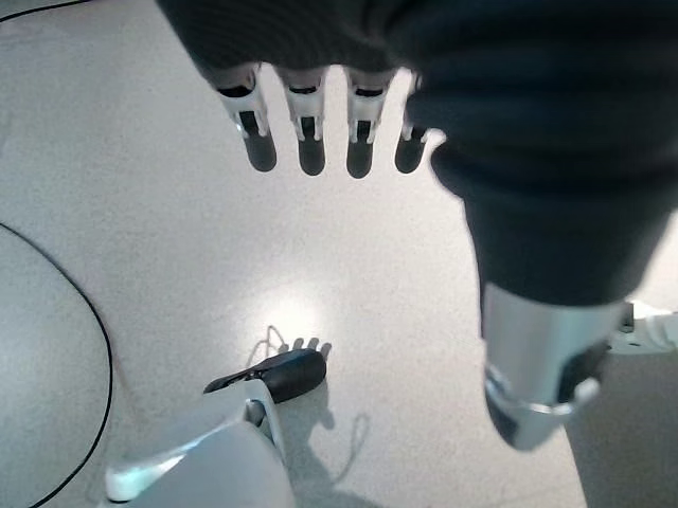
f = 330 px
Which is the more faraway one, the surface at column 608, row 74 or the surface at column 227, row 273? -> surface at column 227, row 273
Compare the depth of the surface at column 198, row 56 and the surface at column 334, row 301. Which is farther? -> surface at column 334, row 301
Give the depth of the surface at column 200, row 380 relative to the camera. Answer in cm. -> 44.1
